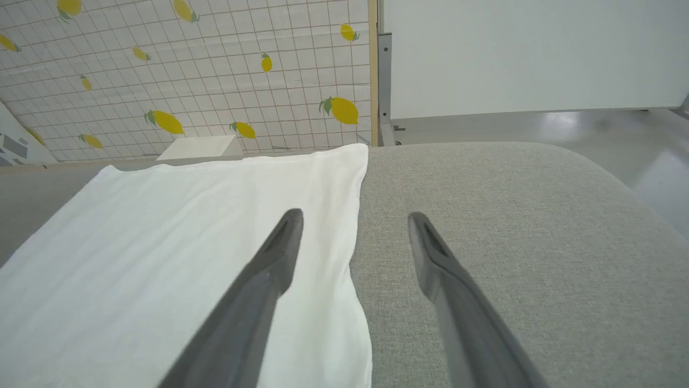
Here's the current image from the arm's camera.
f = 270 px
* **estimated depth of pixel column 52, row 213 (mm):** 306
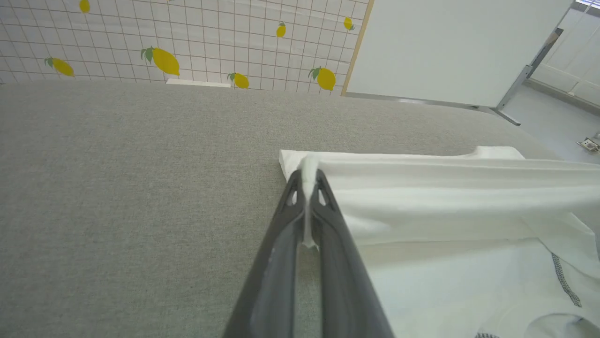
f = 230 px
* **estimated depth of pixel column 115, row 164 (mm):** 225
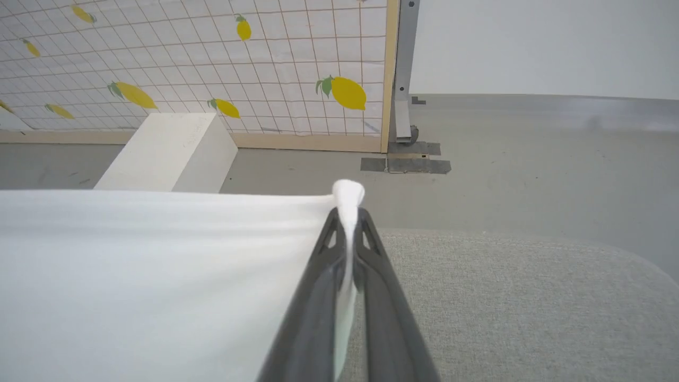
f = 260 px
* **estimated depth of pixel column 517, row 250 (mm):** 246
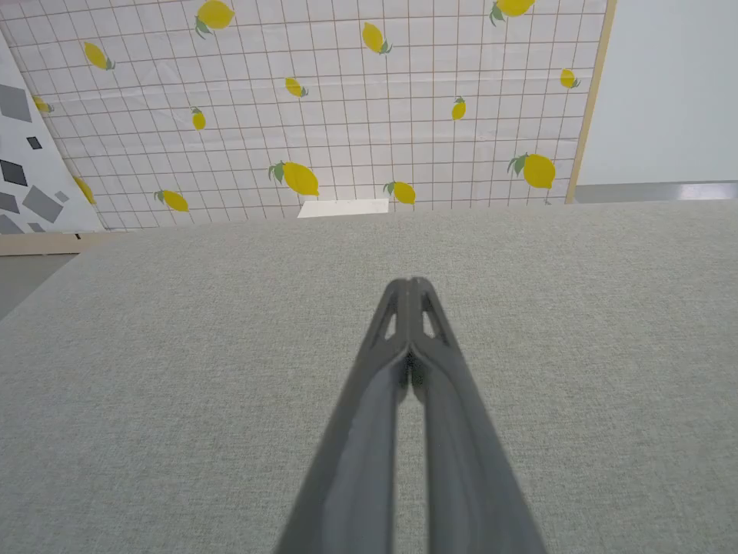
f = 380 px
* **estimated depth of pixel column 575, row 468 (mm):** 195
